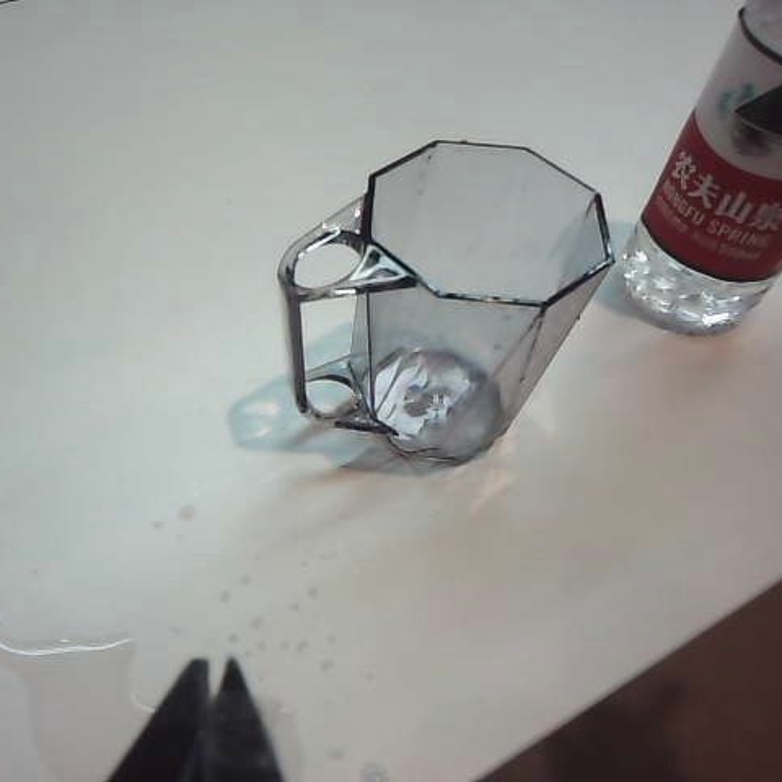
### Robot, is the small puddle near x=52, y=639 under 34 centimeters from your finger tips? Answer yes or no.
yes

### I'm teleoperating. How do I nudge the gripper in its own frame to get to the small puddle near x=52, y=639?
7.3 centimeters to the left, 12.1 centimeters down and 11.9 centimeters forward

